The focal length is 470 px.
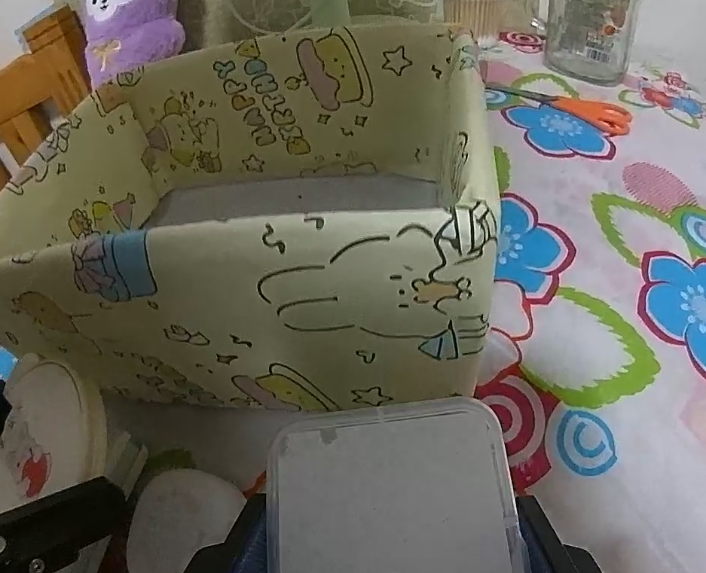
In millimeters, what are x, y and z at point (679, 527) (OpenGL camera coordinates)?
(121, -83, -123)

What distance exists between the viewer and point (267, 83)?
0.224 meters

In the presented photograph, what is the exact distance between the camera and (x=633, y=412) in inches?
6.16

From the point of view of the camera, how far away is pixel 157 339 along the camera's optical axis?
0.139 metres

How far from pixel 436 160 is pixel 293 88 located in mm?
84

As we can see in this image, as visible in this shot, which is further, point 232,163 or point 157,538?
point 232,163

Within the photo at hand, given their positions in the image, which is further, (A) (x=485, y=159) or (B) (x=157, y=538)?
(B) (x=157, y=538)

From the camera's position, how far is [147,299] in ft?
0.400

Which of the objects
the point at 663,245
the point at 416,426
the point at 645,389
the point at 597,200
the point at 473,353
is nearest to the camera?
the point at 416,426

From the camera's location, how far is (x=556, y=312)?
0.193 m

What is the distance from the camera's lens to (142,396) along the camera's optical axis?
0.182 m

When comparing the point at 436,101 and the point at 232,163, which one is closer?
the point at 436,101

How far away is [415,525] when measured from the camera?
88mm

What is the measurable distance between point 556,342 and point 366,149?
140 millimetres

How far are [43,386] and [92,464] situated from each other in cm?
4.3

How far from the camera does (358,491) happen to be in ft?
0.315

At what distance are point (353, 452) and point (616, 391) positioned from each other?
0.407 ft

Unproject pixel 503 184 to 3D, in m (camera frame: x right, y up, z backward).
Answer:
(0.086, 0.063, -0.258)

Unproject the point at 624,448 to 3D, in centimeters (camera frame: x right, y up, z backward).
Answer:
(10.4, -5.8, -14.8)

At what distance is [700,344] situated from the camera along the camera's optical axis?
172 millimetres

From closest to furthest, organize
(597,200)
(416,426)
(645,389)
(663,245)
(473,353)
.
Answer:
1. (416,426)
2. (473,353)
3. (645,389)
4. (663,245)
5. (597,200)

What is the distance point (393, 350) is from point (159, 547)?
10.7 cm

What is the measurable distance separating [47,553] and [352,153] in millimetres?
225
